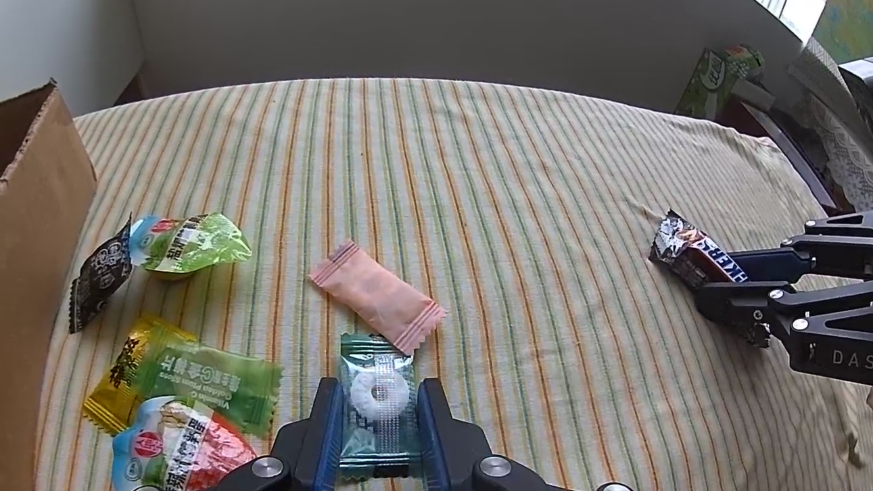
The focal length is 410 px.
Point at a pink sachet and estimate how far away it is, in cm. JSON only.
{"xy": [395, 310], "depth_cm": 13.9}
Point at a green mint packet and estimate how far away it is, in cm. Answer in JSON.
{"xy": [238, 388], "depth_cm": 12.0}
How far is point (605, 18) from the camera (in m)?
0.527
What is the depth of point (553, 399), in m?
0.127
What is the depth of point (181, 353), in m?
0.119
